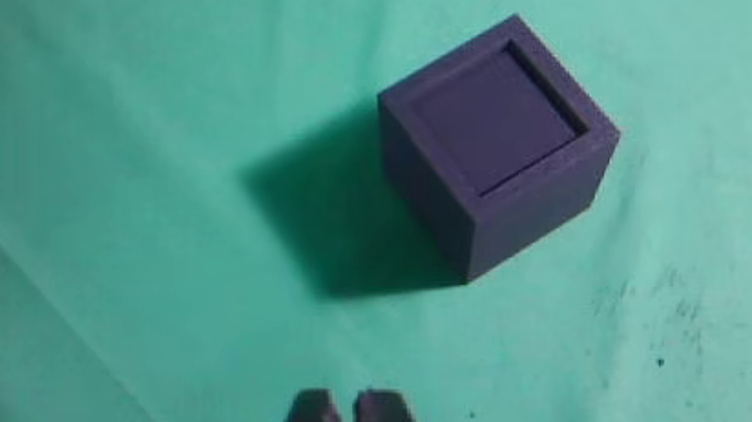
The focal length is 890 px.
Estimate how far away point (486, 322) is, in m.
0.461
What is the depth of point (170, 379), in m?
0.464
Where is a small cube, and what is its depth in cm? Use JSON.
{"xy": [499, 117], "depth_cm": 42.5}
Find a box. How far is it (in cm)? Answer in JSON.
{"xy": [524, 203], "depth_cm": 41.7}
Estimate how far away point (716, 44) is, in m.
0.523
